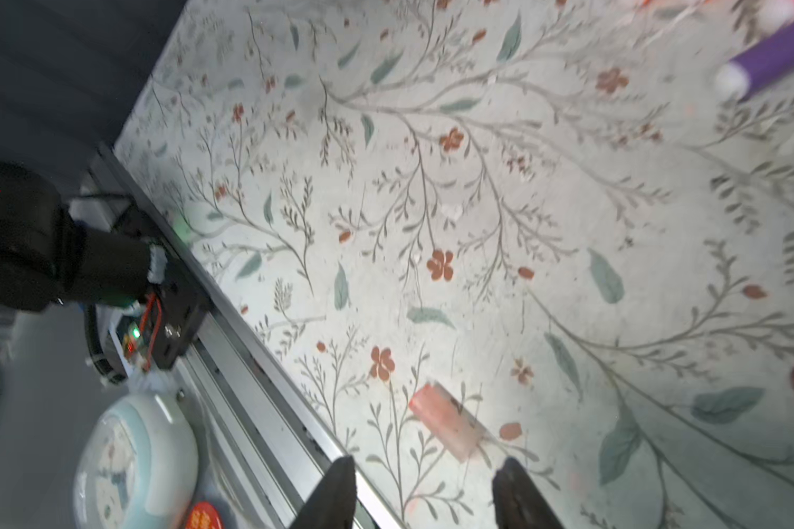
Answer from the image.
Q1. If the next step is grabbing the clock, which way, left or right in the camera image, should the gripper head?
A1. Left.

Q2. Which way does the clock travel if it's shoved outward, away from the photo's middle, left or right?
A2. Left.

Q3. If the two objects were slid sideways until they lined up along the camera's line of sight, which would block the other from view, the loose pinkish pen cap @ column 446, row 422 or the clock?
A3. The loose pinkish pen cap.

